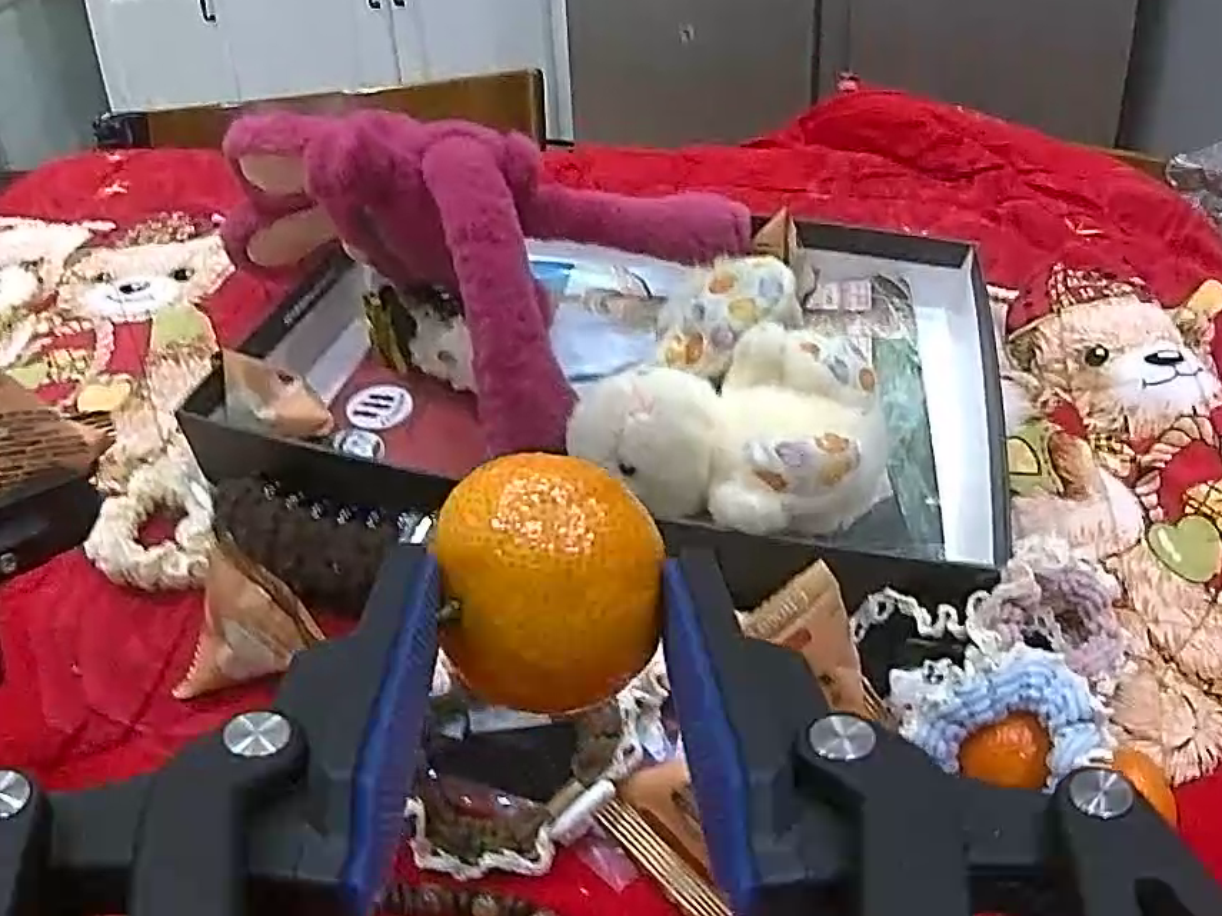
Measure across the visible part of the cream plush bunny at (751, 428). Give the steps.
True size ≈ 10.4 cm
Edge pixels: (569, 428), (885, 428)
Size in pixels = 885 - 569 = 316 px
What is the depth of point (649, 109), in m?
1.369
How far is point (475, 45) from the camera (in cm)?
178.6
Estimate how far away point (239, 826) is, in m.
0.061
